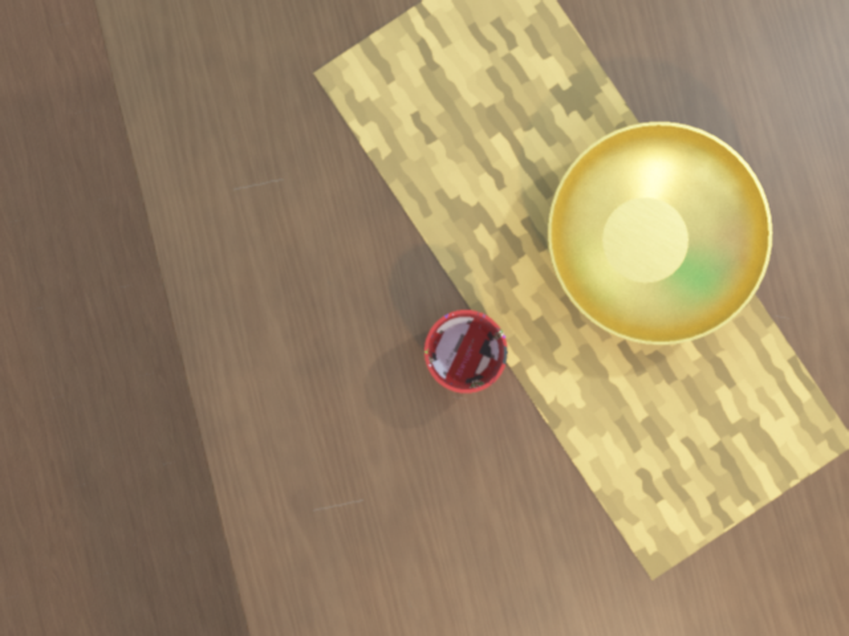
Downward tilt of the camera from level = 88°
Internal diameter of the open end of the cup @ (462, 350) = 6.1 centimeters
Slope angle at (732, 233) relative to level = 38°
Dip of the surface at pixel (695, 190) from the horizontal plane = 30°
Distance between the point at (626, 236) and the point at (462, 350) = 17.2 centimeters
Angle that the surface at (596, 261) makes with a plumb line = 64°
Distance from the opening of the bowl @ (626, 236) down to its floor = 5.1 centimeters
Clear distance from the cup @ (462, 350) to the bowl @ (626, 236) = 6.0 centimeters
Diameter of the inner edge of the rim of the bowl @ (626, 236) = 17.6 centimeters
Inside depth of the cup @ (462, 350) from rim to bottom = 5.3 centimeters
